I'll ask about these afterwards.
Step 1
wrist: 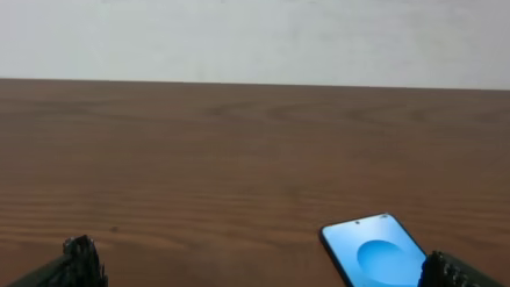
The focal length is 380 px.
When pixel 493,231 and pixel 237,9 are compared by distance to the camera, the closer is pixel 493,231.
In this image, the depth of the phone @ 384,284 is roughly 286 millimeters.
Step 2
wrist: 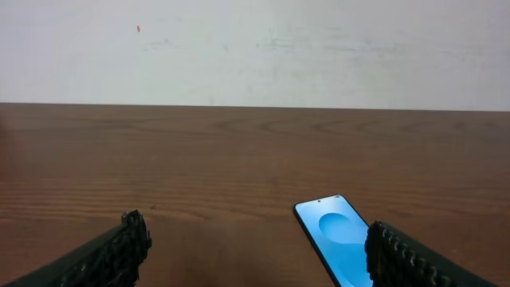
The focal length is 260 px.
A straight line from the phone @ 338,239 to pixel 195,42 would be 472 millimeters long.
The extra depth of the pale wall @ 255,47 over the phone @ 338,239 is 271 millimeters.
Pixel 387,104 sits 649 millimeters from the camera.
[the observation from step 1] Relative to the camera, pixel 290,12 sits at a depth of 571 millimeters.
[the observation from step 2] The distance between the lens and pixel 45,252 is 271 millimeters.
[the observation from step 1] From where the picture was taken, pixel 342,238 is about 324 millimeters away.
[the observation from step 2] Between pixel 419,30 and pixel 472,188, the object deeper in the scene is pixel 419,30.
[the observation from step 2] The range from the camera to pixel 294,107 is 637 millimeters.
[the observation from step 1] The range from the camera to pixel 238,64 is 610 millimeters.
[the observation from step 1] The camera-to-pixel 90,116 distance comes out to 511 millimeters.
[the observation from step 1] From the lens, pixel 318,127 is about 509 millimeters away.
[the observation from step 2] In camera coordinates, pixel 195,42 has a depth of 552 millimeters.
